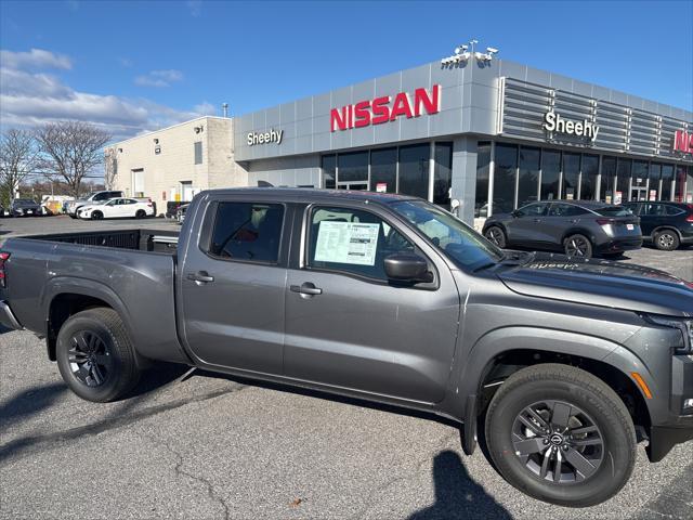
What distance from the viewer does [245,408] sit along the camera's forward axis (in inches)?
161

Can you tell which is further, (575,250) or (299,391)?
(575,250)

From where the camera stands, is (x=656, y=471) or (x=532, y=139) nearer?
(x=656, y=471)

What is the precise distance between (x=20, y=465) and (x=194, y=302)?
1.49m

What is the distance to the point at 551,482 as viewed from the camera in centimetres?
291

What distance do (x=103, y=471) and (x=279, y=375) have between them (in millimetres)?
1251

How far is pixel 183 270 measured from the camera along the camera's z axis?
382cm

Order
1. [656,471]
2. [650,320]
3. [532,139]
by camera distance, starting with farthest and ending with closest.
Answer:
[532,139]
[656,471]
[650,320]

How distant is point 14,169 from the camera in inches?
2146

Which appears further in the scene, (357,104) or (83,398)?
(357,104)

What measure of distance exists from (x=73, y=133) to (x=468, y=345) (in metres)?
63.2

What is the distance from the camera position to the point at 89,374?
14.0 ft

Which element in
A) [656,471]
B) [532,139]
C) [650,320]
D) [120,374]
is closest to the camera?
[650,320]

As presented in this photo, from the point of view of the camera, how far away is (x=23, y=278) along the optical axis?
444 centimetres

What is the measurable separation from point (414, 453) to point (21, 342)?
5.01 meters

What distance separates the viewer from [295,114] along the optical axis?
24859 millimetres

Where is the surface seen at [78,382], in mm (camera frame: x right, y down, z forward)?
(-2275, 1043, 4277)

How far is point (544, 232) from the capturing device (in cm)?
1334

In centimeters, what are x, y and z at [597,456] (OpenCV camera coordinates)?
(141, 110, 283)

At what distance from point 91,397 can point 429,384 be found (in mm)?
2849

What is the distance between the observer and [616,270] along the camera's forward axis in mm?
3473

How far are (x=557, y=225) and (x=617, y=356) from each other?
1117 centimetres

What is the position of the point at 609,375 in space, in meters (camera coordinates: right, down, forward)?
(1.55, 0.68, 2.98)
